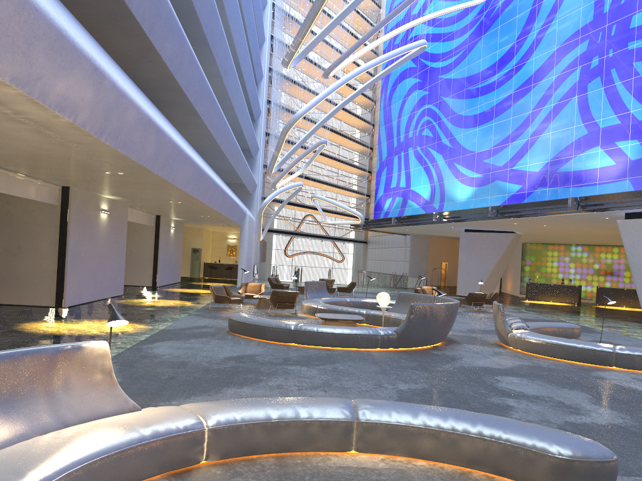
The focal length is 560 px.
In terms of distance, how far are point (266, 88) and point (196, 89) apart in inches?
1108

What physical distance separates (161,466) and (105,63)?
241 inches

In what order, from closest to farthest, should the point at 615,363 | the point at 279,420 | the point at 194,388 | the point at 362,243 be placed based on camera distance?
the point at 279,420 < the point at 194,388 < the point at 615,363 < the point at 362,243

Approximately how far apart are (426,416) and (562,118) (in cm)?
2303

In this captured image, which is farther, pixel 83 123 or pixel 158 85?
pixel 158 85

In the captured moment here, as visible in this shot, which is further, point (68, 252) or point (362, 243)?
point (362, 243)

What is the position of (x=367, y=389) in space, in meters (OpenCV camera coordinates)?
(0.65, 1.82, 7.78)

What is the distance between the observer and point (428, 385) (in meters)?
8.24

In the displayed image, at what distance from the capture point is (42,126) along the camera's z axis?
7896 mm

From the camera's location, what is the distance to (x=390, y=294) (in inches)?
1252

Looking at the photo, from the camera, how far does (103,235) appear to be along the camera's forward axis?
60.8ft

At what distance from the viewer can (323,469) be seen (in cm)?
472

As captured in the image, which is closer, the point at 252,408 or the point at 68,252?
the point at 252,408

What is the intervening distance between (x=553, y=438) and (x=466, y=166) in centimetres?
2805

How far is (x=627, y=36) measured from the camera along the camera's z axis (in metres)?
21.5

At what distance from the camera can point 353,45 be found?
21514mm

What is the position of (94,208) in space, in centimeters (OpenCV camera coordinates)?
(-715, -160, 1753)

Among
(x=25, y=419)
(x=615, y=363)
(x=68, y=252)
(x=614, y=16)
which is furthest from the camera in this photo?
(x=614, y=16)

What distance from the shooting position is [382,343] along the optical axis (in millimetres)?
11173

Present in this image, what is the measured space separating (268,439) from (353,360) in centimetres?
522

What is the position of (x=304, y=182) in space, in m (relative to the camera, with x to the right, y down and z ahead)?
(-1.56, -7.21, 52.04)

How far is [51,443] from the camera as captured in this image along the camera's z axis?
3797 millimetres

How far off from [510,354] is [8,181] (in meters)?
11.9
